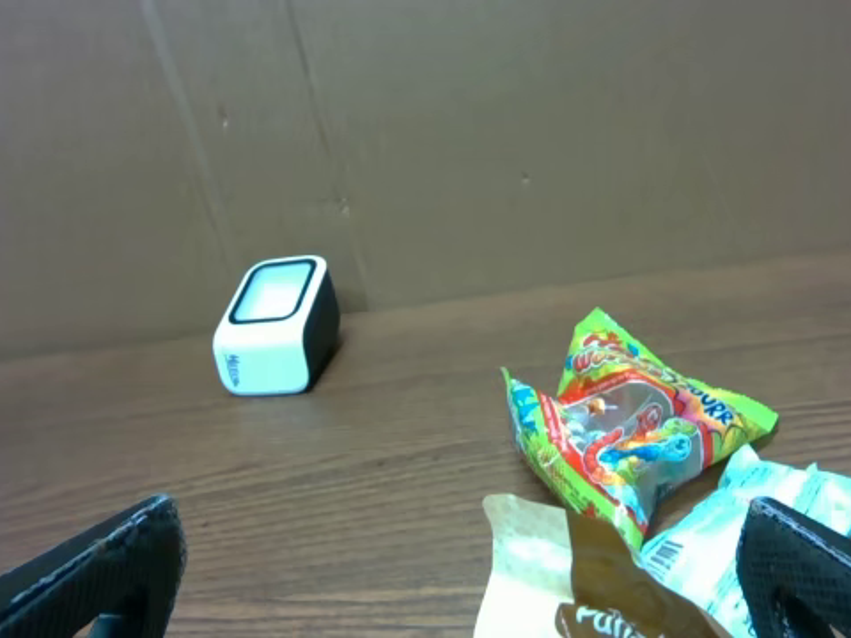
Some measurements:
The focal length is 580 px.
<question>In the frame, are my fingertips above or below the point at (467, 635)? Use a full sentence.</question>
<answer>In the frame, the fingertips are above the point at (467, 635).</answer>
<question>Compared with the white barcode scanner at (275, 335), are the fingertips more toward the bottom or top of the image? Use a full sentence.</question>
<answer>The fingertips are closer to the bottom edge than the white barcode scanner at (275, 335).</answer>
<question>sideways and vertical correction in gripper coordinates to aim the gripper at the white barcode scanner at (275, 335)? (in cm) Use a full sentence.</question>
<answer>In the gripper frame, pointing the fingers straight at the white barcode scanner at (275, 335) calls for a shift of 16.1 centimetres to the left and 15.2 centimetres down.</answer>
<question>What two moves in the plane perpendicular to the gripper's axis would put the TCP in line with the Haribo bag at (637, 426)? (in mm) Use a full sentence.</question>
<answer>To center the Haribo bag at (637, 426) on the tool axis, the gripper moves 99 millimetres to the right and 117 millimetres down.</answer>
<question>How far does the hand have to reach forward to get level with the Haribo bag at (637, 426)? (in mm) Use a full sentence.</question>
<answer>The remaining forward travel before the fingers are even with the Haribo bag at (637, 426) is 195 millimetres.</answer>
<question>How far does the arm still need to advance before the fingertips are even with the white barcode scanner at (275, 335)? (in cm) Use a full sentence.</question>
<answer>The gripper's remaining advance to be level with the white barcode scanner at (275, 335) is 37.7 centimetres.</answer>
